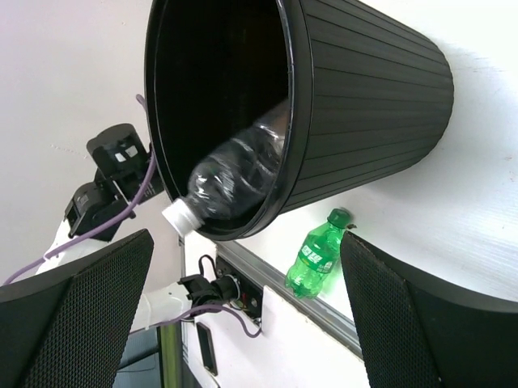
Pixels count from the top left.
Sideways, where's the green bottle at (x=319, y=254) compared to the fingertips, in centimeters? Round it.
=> 10 right
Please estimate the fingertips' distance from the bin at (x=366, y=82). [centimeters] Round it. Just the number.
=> 14
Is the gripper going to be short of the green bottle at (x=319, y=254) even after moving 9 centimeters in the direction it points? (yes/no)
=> Yes
